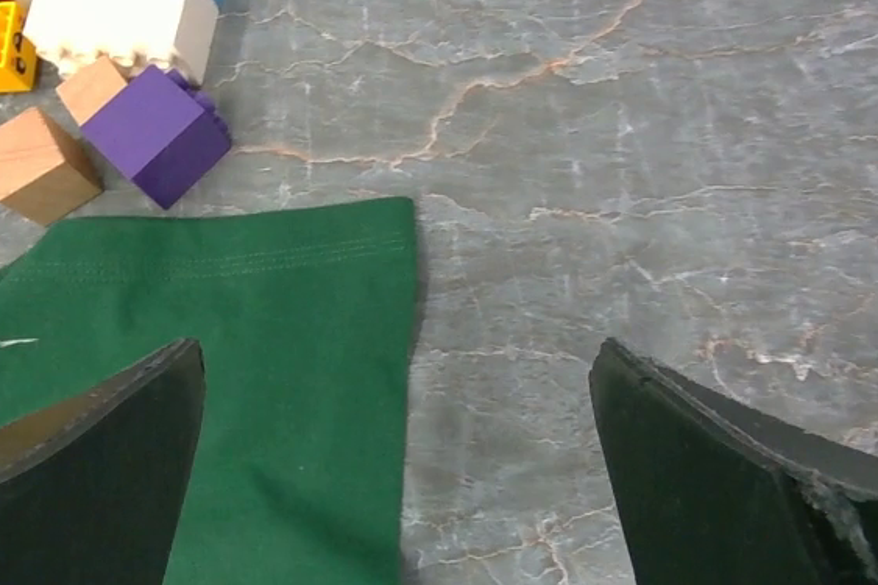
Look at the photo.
left/right shift for the green fabric seen at x=284, y=287: Left 4.4 centimetres.
